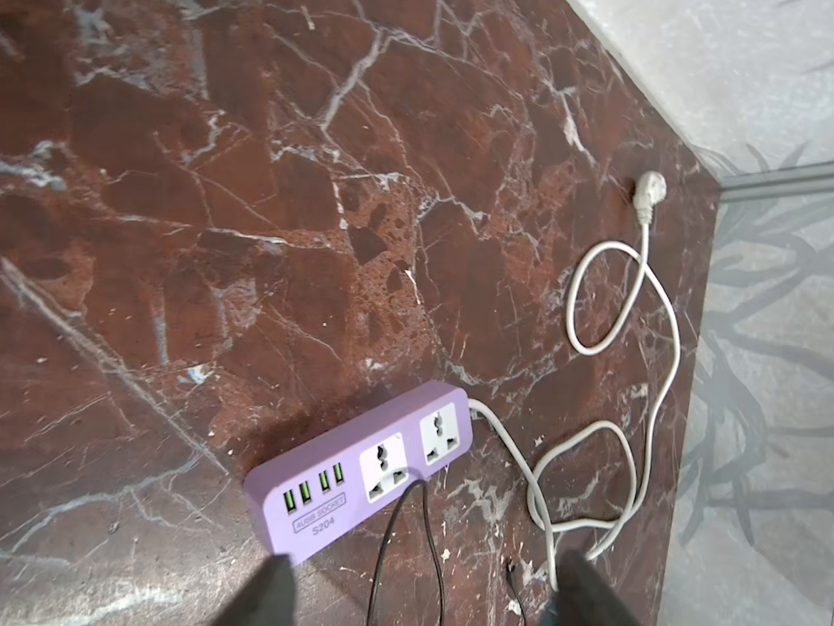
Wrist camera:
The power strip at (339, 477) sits 18 centimeters from the gripper's fingertips.
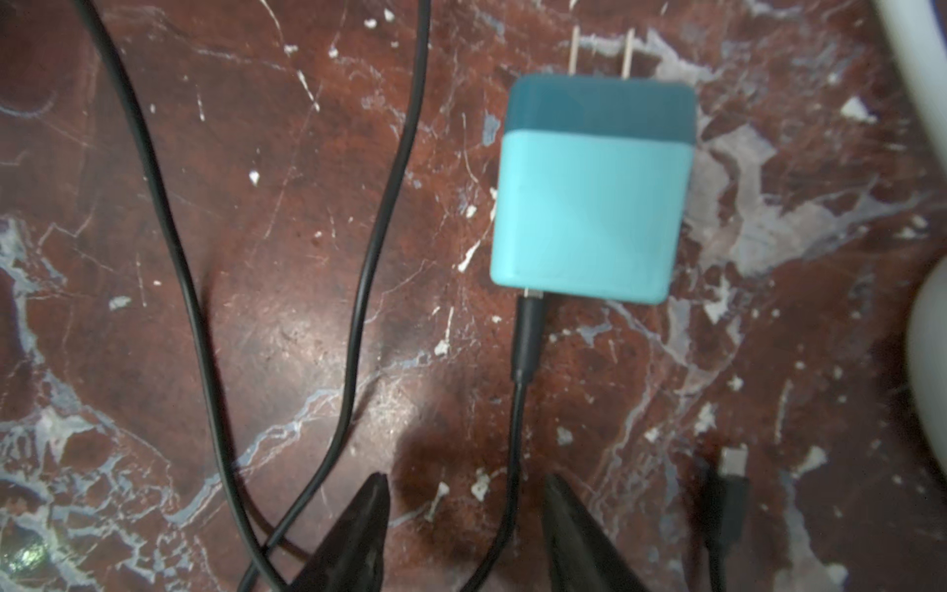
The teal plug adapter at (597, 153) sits 9 centimeters from the gripper's fingertips.
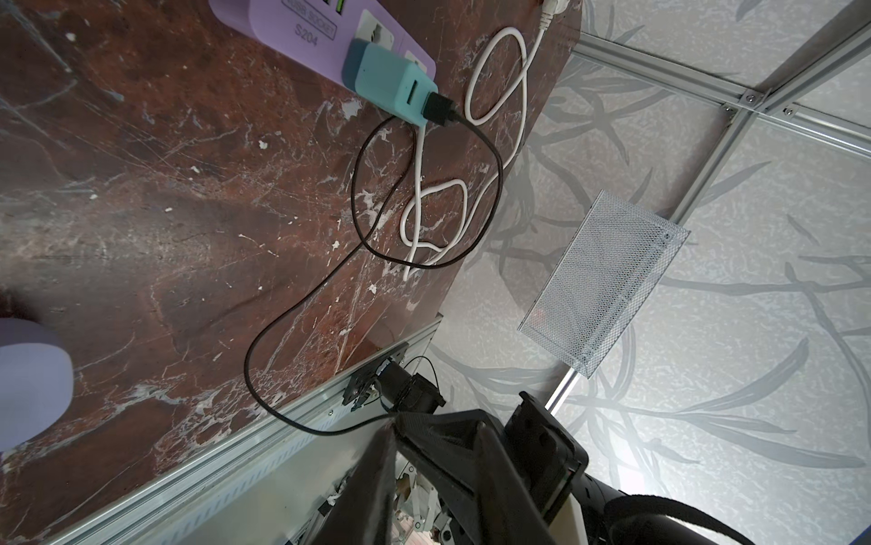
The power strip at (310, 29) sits 19 centimeters from the gripper's fingertips.
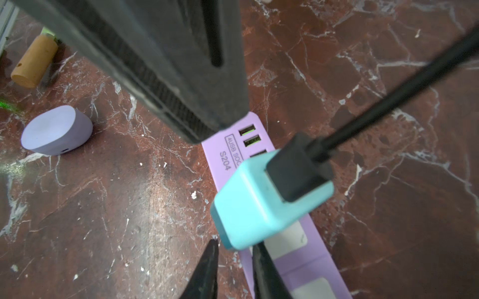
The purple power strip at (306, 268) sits 4 centimeters from the gripper's fingertips.
